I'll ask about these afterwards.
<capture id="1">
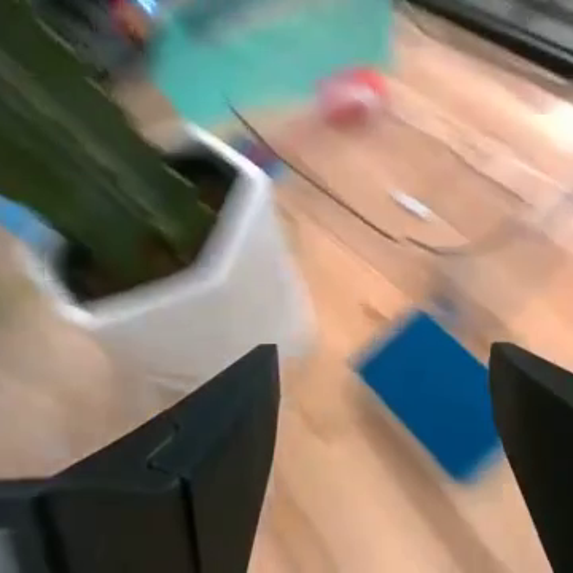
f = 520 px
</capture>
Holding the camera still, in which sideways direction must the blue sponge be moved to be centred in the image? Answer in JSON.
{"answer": "left"}
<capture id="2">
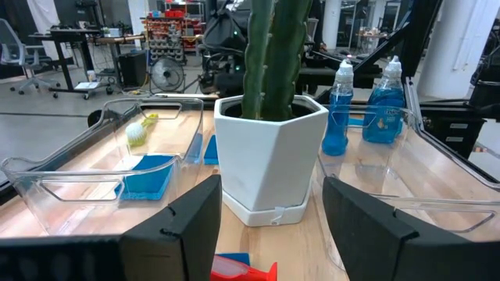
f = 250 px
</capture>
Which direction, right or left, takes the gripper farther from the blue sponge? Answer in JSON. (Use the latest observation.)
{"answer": "right"}
